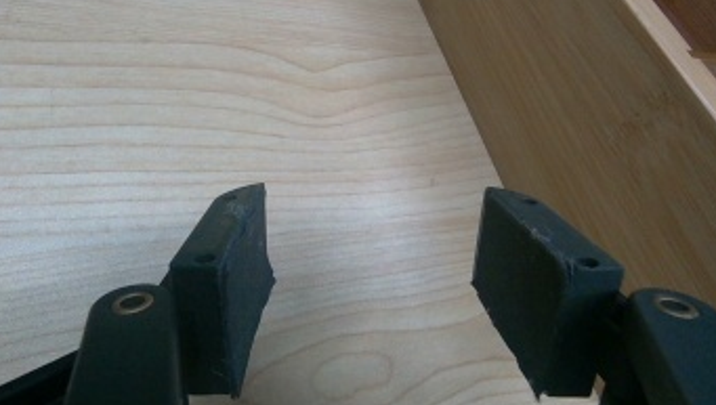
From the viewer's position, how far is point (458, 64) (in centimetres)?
21.0

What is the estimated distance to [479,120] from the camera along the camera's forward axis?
199 millimetres

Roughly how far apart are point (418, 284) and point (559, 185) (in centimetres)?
6.0

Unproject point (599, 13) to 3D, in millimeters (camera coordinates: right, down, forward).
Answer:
(74, -58, 145)

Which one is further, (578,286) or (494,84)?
(494,84)

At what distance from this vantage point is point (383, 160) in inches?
6.86

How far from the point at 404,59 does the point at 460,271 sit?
0.10m

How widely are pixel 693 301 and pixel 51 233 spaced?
146 mm

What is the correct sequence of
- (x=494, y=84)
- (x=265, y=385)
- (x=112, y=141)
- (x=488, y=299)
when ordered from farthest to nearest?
(x=494, y=84)
(x=112, y=141)
(x=265, y=385)
(x=488, y=299)

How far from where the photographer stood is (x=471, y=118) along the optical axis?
0.666 ft

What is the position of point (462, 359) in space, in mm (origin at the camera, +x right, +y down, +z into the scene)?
(32, 49, 142)

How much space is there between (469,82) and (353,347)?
0.13m

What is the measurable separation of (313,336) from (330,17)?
14.6cm

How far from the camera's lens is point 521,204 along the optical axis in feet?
0.31

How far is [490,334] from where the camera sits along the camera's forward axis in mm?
150

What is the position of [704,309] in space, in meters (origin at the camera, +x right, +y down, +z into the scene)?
(0.050, 0.016, 0.069)

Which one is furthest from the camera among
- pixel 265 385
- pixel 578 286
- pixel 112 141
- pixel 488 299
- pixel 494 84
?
pixel 494 84

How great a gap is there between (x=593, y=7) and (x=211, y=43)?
135 millimetres

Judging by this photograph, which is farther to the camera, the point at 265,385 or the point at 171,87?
the point at 171,87

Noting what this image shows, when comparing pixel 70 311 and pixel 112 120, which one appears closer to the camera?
pixel 70 311

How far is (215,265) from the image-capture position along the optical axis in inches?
2.75

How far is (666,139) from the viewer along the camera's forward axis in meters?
0.13

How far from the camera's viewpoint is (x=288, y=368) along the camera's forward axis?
125 millimetres
